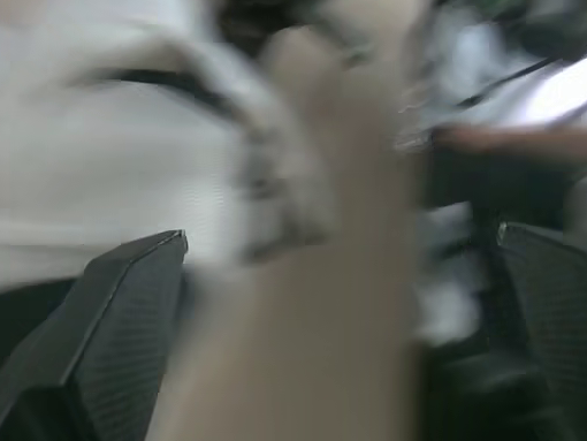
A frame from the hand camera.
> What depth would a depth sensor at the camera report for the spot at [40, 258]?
Approximately 0.171 m
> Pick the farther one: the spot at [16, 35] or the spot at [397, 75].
The spot at [397, 75]
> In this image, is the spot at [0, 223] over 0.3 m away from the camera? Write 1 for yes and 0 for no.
0
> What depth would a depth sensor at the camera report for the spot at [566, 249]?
Approximately 0.078 m
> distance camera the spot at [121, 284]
Approximately 0.070 m
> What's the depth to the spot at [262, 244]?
Approximately 0.213 m
